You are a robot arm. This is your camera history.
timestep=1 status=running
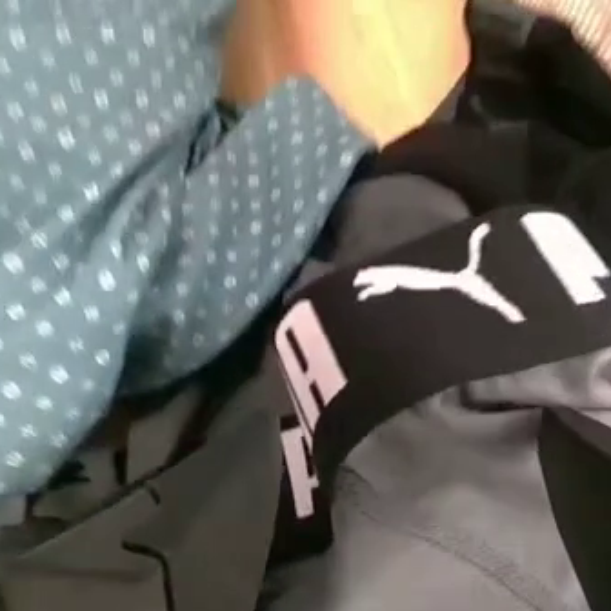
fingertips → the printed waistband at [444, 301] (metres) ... 0.025
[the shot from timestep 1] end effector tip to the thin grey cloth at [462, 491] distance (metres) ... 0.016
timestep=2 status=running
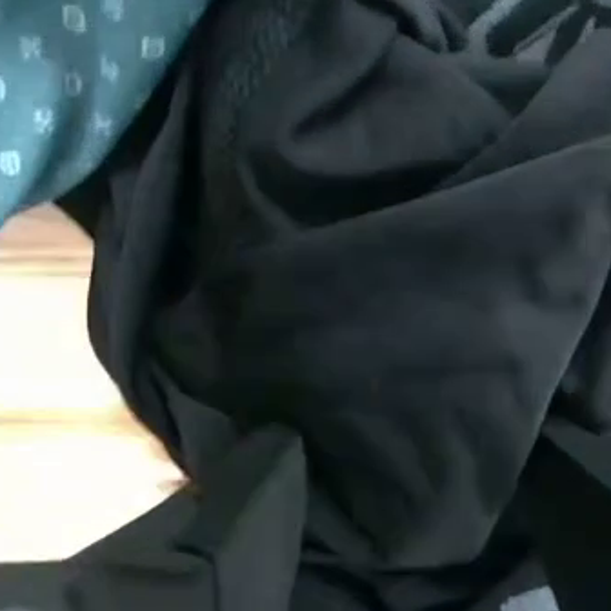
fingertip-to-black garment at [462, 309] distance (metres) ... 0.027
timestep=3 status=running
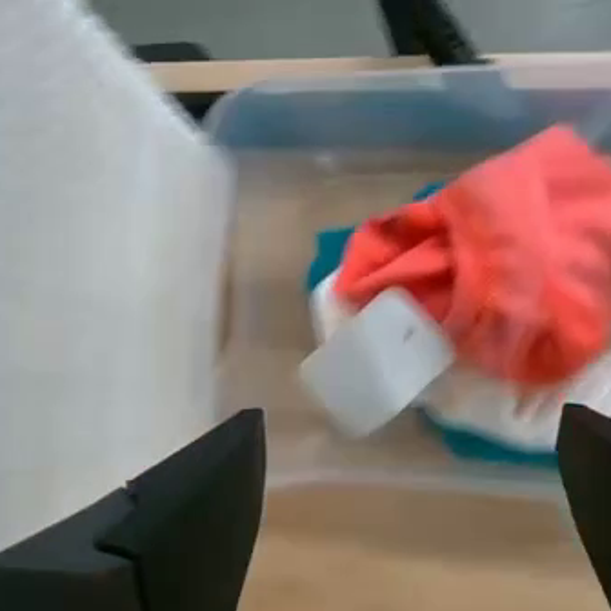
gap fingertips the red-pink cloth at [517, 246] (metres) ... 0.093
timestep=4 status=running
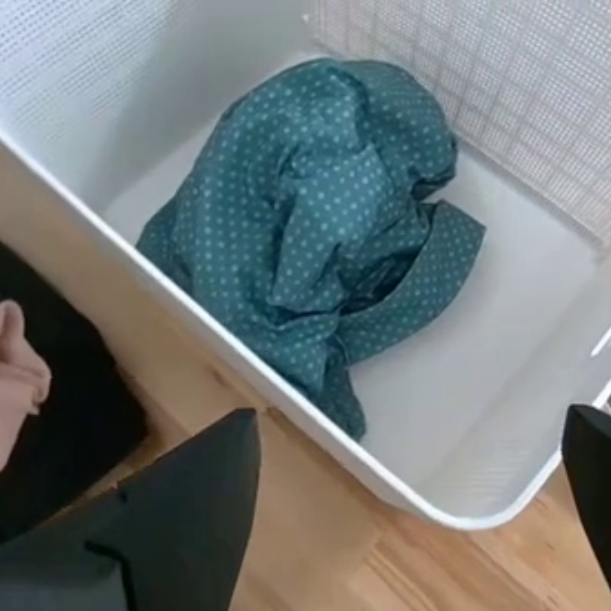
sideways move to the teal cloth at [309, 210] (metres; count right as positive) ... -0.043
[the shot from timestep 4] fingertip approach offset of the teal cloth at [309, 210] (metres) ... 0.239
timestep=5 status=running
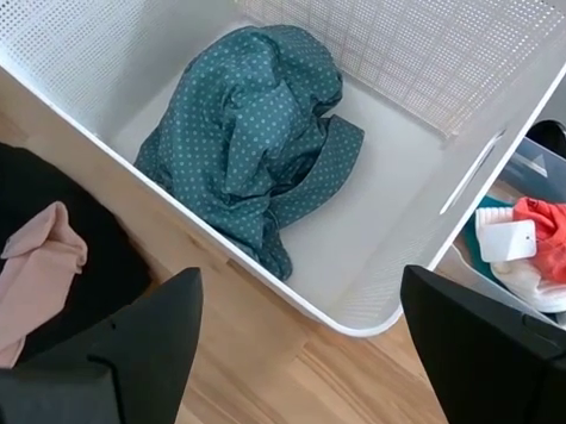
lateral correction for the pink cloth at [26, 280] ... left
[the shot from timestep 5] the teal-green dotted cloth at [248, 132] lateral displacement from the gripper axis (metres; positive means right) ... -0.032
